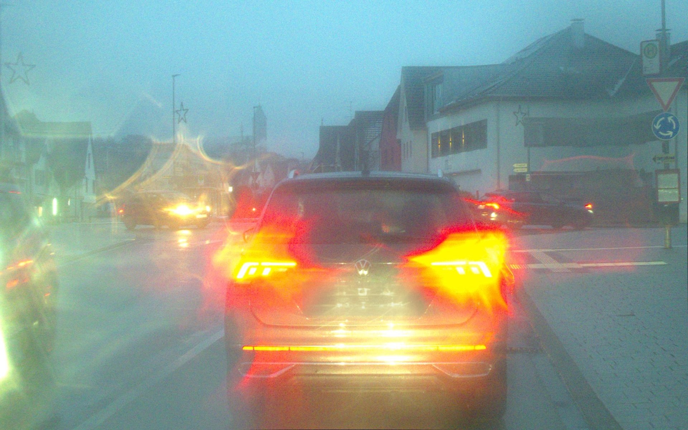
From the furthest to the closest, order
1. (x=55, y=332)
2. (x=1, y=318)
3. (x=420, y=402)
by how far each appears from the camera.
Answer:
(x=55, y=332) > (x=1, y=318) > (x=420, y=402)

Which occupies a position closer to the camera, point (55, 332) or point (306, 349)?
point (306, 349)

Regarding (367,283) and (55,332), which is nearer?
(367,283)

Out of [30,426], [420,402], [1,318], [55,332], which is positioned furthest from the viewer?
[55,332]

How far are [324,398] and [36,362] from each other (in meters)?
4.55

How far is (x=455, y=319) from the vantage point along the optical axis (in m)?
7.16

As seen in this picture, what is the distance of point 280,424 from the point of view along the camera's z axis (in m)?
7.15

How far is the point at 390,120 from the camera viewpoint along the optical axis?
7.17 metres

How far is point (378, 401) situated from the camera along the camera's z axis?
23.5 feet

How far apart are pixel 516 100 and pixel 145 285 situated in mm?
55774

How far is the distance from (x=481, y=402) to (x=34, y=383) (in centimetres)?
430

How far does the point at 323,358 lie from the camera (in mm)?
7100

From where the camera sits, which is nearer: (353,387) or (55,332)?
(353,387)

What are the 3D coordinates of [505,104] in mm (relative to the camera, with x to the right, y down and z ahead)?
(9681, -6241, 72419)

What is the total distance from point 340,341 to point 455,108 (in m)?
1.50

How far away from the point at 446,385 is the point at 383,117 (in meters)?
1.59

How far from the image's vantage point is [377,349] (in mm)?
7099

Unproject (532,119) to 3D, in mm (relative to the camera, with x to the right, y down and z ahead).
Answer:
(11302, -5370, 72642)

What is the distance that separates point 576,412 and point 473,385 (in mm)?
1719

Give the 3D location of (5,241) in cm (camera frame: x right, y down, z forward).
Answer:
(-257, 24, 939)

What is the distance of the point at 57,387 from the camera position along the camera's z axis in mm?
9516

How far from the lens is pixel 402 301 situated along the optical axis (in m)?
7.19

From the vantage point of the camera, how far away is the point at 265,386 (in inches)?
282
